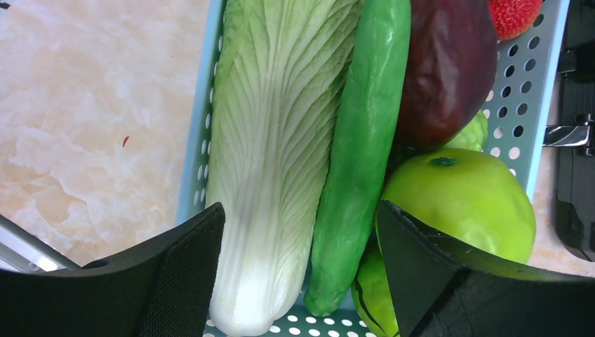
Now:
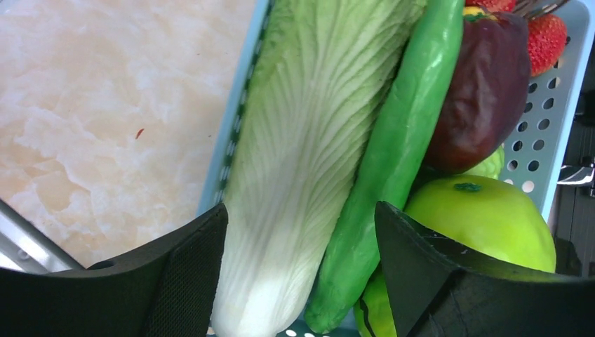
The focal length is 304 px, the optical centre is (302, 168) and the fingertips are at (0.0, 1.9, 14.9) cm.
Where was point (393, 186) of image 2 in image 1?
[365, 169]
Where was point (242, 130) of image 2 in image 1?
[213, 129]
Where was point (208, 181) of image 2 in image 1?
[184, 181]
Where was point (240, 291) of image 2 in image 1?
[229, 284]
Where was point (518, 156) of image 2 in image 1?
[504, 123]
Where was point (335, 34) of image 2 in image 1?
[284, 23]
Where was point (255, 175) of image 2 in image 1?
[228, 171]
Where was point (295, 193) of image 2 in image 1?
[267, 186]
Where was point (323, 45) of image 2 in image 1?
[273, 36]
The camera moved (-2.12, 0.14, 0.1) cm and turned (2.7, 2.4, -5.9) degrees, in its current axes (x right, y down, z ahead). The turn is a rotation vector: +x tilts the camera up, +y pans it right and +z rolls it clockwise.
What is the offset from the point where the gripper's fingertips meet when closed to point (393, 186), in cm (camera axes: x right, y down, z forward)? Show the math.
Same point in image 1: (365, 169)
Lens distortion: small
Without the rotation = (365, 169) rotated by (-2.7, -2.4, 5.9) degrees = (351, 189)
Shift in x = 351 - 393 = -42 px
Pixels from centre = 351 - 302 = 49 px
Depth = (focal length * move right - pixels from centre * move ahead) / shift = (304 * (-2.12) - 49 * 0.1) / (-42) = (-644.48 - 4.9) / (-42) = -649.38 / (-42) = 15.5 cm
Right of the camera = (x - centre x) * depth / focal length = (393 - 302) * 15.5 / 304 = 4.6 cm
Down from the camera = (y - centre y) * depth / focal length = (186 - 168) * 15.5 / 304 = 0.9 cm
From the fingertips = (right, down, depth) - fingertips = (4.6, 0.9, 15.5) - (0.0, 1.9, 14.9) = (4.6, -1.0, 0.6) cm
Would closing now pinch that exact spot? maybe
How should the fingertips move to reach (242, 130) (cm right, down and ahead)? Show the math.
Same point in image 1: (213, 129)
Lens distortion: small
Without the rotation = (213, 129) rotated by (-2.7, -2.4, 5.9) degrees = (203, 133)
Shift in x = 203 - 242 = -39 px
Pixels from centre = 203 - 302 = -99 px
Depth = (focal length * move right - pixels from centre * move ahead) / shift = (304 * (-2.12) - (-99) * 0.1) / (-39) = (-644.48 - (-9.9)) / (-39) = -634.58 / (-39) = 16.3 cm
Right of the camera = (x - centre x) * depth / focal length = (242 - 302) * 16.3 / 304 = -3.2 cm
Down from the camera = (y - centre y) * depth / focal length = (130 - 168) * 16.3 / 304 = -2.0 cm
From the fingertips = (right, down, depth) - fingertips = (-3.2, -2.0, 16.3) - (0.0, 1.9, 14.9) = (-3.2, -3.9, 1.4) cm
Would closing now pinch that exact spot? no
